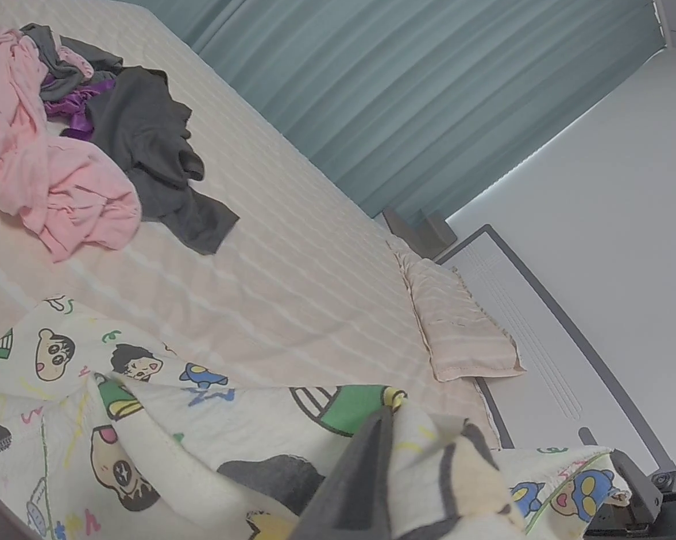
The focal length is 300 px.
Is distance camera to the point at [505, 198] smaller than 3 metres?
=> Yes
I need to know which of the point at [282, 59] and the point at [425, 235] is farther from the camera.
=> The point at [425, 235] sits farther back.
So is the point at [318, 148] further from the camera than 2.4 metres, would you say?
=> No
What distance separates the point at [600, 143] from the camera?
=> 1.18 metres, roughly.
